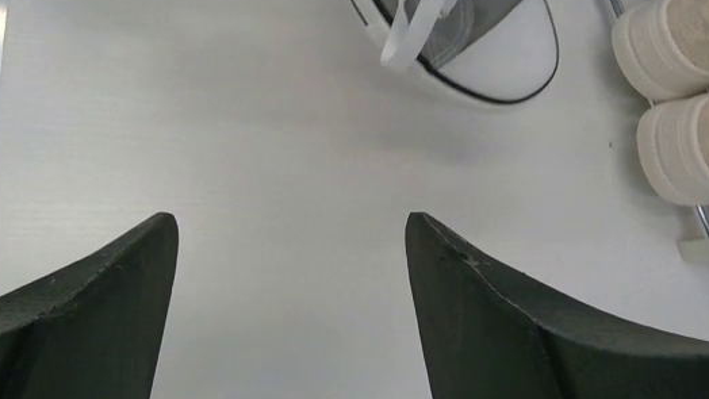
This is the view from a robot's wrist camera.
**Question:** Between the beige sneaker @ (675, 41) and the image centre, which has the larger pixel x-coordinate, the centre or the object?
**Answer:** The object

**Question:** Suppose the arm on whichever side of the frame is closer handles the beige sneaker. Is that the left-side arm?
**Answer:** No

